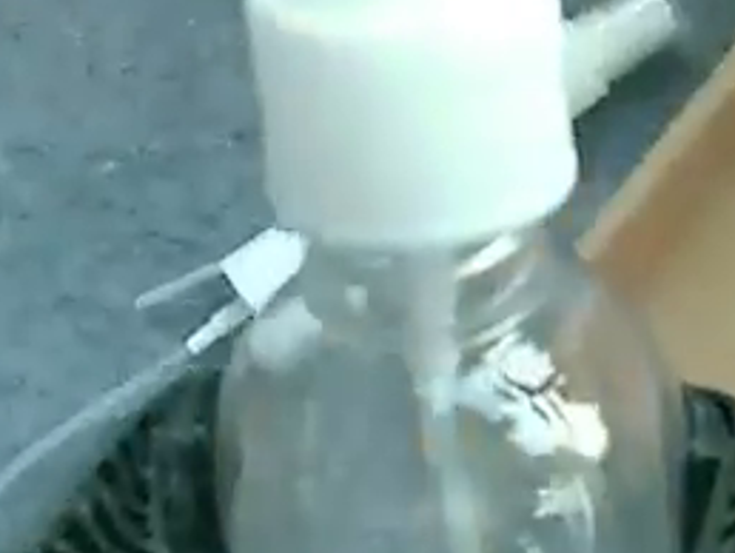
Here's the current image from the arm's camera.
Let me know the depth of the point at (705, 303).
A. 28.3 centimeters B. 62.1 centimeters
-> A.
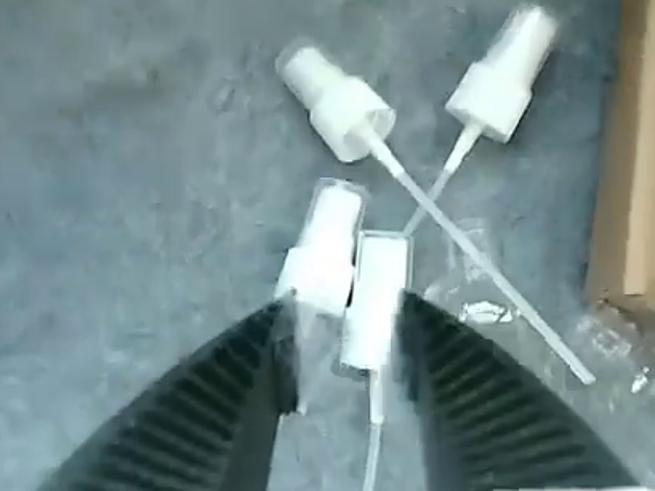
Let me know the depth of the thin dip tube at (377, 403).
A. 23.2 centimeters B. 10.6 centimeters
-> A.
